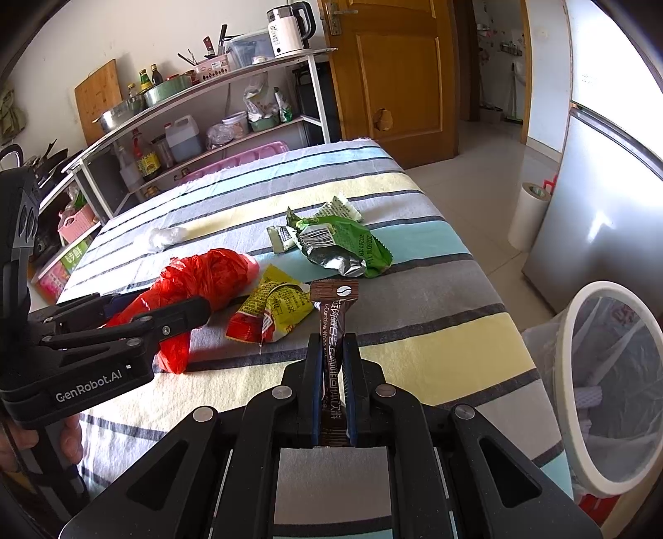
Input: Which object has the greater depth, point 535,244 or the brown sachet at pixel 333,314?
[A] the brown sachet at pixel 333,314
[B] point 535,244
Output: [B] point 535,244
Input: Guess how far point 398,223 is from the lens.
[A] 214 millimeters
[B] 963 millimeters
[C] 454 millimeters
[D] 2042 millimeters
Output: [A] 214 millimeters
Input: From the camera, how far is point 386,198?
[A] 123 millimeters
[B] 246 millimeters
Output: [B] 246 millimeters
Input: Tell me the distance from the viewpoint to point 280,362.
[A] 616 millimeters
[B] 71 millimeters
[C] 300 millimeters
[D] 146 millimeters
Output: [D] 146 millimeters
